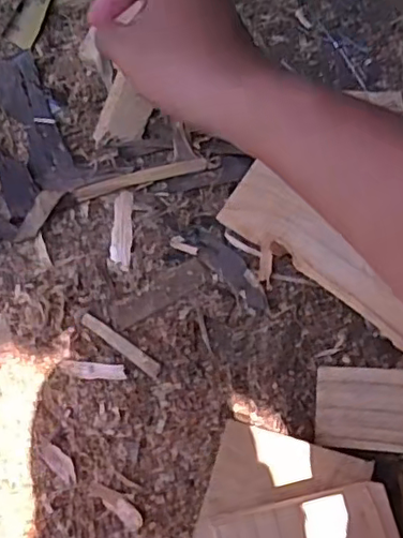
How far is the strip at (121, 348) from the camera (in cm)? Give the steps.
Edges: (82, 315), (158, 373)
True span ≈ 8.5 cm
Span in pixels = √((158 - 82)² + (373 - 315)²) = 96 px
Focal length ≈ 630 px
Distance = focal length × true span / span in pixels = 630 × 8.5 / 96 = 55.8 cm
